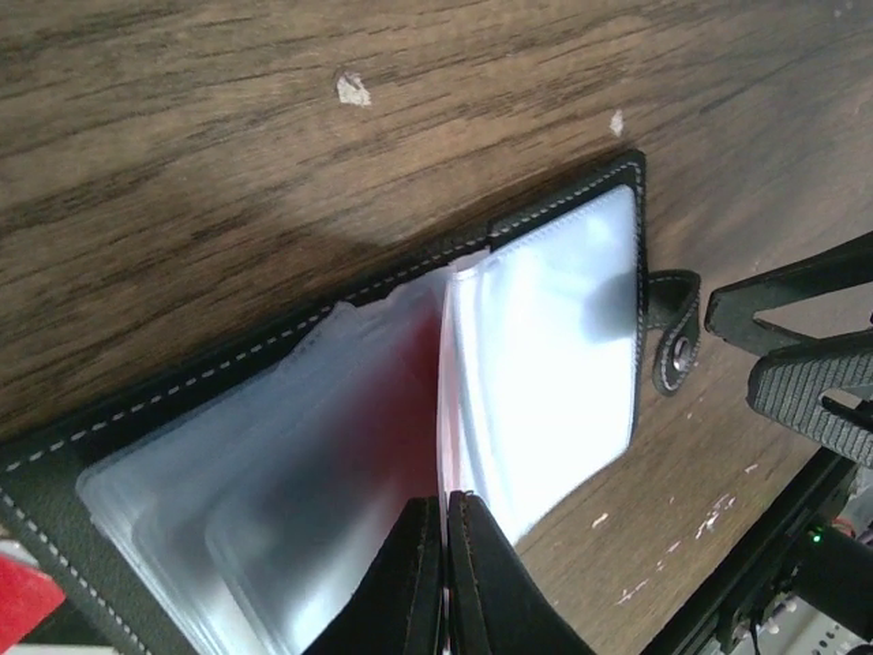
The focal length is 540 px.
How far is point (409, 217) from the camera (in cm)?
11.0
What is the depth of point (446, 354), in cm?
11.7
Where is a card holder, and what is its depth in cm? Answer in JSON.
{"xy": [111, 433], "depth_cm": 8.7}
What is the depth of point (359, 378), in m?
0.107
